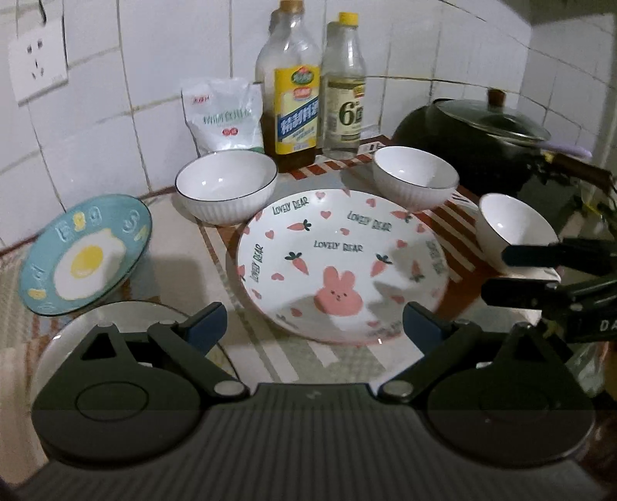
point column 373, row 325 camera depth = 23 cm
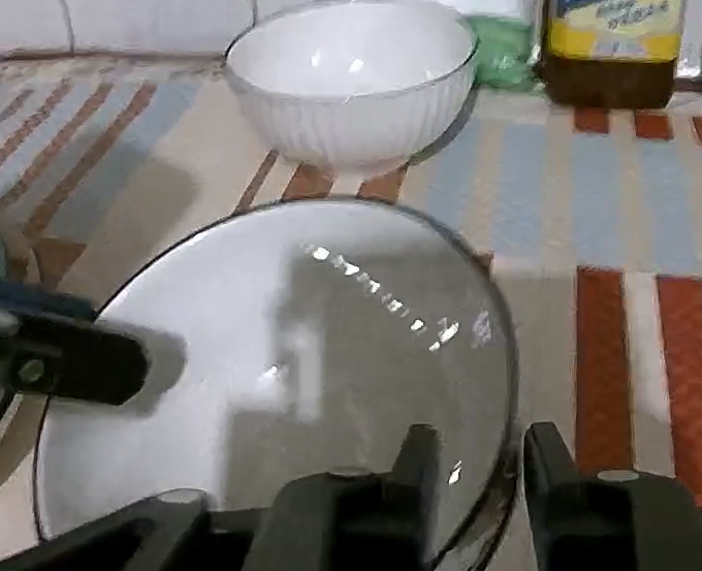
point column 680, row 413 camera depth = 25 cm
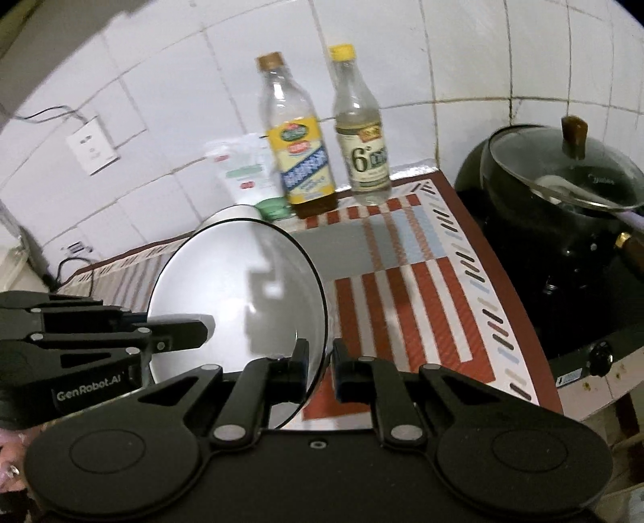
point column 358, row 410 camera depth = 27 cm
